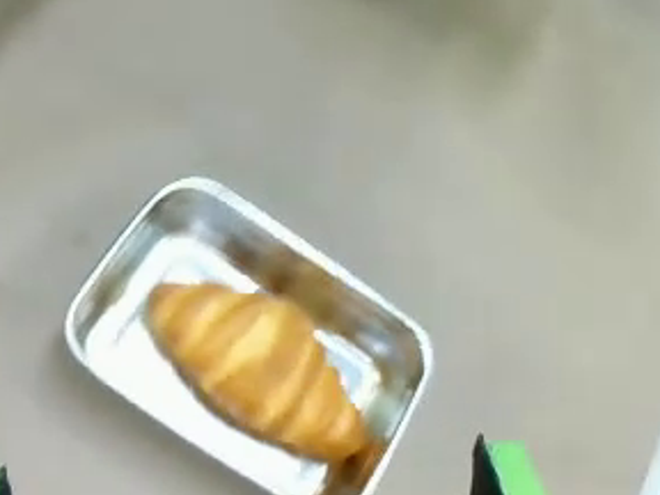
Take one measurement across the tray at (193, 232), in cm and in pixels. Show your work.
Physical size: about 12.9 cm
Edges: (191, 443), (318, 253)
Apparent size = sqrt((318 - 191)^2 + (443 - 253)^2) = 229 px
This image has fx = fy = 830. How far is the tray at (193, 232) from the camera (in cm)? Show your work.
Distance = focal length * physical size / apparent size = 830 * 12.9 / 229 = 46.8 cm
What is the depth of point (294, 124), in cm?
56.5
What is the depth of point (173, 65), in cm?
56.0
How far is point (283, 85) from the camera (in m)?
0.574
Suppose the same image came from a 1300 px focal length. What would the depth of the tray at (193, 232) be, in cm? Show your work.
Distance = focal length * physical size / apparent size = 1300 * 12.9 / 229 = 73.2 cm
